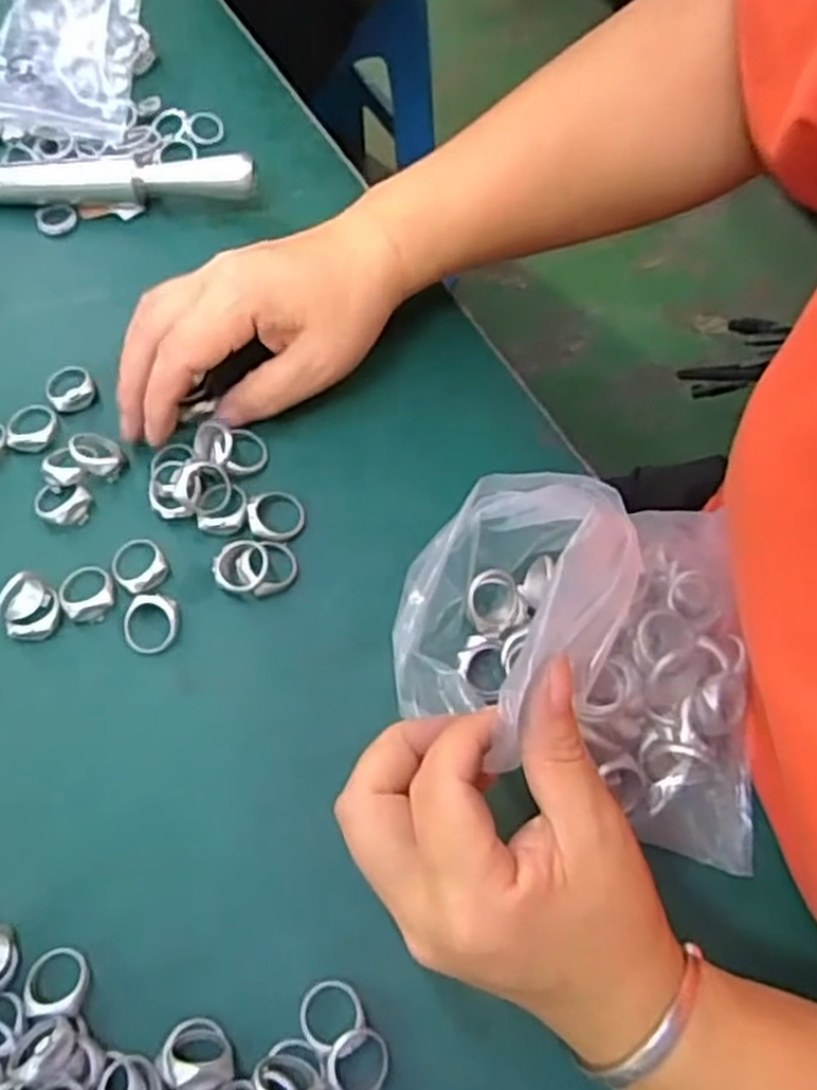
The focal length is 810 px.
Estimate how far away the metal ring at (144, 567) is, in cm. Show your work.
Opposite edges: (110, 568), (169, 568)
Physical size ≈ 2.6 cm
Size in pixels = 169 − 110 = 59 px
Depth = focal length × physical size / size in pixels = 810 × 2.6 / 59 = 35.7 cm
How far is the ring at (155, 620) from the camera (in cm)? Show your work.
Opposite edges: (151, 593), (151, 656)
Physical size ≈ 2.7 cm
Size in pixels = 656 − 593 = 63 px
Depth = focal length × physical size / size in pixels = 810 × 2.7 / 63 = 34.7 cm
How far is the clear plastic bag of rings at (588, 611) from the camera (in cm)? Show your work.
Opposite edges: (701, 512), (701, 865)
Physical size ≈ 12.4 cm
Size in pixels = 865 − 512 = 353 px
Depth = focal length × physical size / size in pixels = 810 × 12.4 / 353 = 28.5 cm
